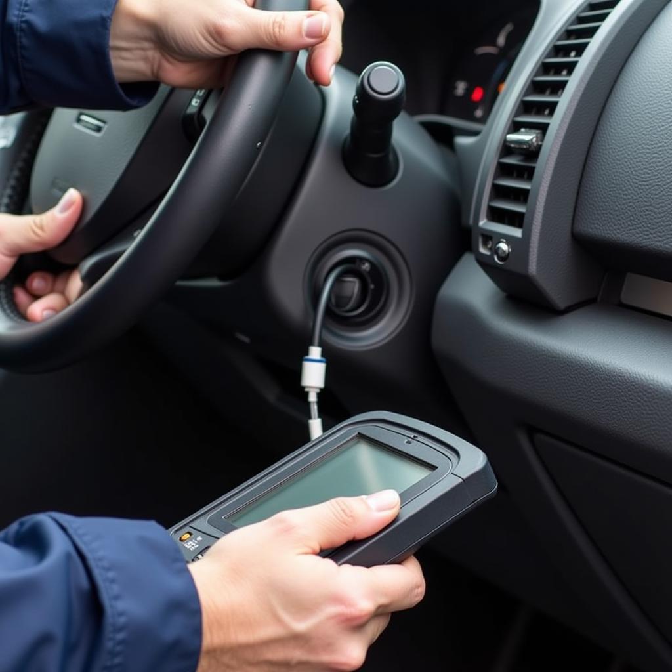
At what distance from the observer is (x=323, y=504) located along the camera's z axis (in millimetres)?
589

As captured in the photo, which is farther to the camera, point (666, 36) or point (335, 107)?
point (335, 107)

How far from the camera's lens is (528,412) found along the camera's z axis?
30.2 inches

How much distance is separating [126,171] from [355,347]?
26 centimetres

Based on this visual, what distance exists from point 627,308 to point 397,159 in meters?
0.27

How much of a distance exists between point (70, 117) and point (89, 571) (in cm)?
59

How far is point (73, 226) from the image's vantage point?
0.87 meters

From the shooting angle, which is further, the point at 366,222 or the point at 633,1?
the point at 366,222

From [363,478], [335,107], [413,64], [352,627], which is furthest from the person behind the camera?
[413,64]

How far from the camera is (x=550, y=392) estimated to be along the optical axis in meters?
0.74

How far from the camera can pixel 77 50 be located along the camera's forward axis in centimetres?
76

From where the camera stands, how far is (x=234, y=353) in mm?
1124

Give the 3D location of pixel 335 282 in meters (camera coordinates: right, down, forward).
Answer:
(0.00, -0.05, 0.88)

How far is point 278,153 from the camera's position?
841 mm

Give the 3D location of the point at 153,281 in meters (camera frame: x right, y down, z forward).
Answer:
(-0.13, -0.04, 0.68)

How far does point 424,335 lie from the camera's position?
0.92 meters

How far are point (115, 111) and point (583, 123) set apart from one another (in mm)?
419

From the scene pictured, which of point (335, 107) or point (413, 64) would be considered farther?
point (413, 64)

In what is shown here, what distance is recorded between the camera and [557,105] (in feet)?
2.45

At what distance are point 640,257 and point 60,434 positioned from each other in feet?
2.66

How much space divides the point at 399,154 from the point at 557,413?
0.99ft

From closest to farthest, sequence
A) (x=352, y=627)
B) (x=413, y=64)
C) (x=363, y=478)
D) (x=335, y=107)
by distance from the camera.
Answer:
(x=352, y=627) → (x=363, y=478) → (x=335, y=107) → (x=413, y=64)

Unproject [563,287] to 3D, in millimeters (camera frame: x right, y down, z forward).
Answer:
(177, -38, 743)
